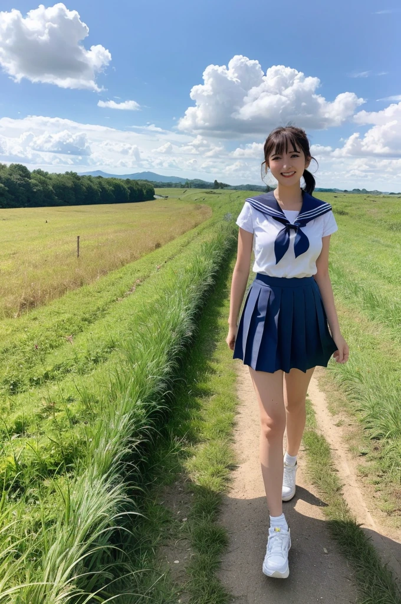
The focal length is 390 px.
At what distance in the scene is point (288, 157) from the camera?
2.29 metres

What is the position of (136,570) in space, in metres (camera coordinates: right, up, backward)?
(-0.37, -1.56, -2.24)

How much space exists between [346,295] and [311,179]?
235 inches

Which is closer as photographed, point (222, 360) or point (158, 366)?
point (158, 366)

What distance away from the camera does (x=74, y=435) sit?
10.1ft

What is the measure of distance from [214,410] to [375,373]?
1883 millimetres

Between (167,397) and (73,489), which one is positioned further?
(167,397)

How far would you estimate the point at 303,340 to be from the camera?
239 centimetres

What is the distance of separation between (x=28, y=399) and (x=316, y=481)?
10.9ft

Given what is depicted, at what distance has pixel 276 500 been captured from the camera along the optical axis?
7.58 ft

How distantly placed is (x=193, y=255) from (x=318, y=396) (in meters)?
7.86

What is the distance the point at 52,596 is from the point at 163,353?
2872mm

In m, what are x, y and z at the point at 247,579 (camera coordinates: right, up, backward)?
(0.27, -1.59, -2.21)

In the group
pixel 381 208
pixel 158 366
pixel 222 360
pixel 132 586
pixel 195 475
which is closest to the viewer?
pixel 132 586

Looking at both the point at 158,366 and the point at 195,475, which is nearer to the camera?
the point at 195,475

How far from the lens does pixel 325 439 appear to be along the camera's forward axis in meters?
3.60

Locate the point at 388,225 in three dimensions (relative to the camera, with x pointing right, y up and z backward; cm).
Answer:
(1309, 536, -2689)

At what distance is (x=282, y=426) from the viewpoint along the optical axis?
2.30 meters

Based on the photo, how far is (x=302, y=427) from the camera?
278cm

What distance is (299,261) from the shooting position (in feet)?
7.45

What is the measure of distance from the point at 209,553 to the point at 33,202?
6972 centimetres

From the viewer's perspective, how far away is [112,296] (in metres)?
9.85

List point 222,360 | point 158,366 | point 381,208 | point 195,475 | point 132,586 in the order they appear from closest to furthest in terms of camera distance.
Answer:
point 132,586
point 195,475
point 158,366
point 222,360
point 381,208
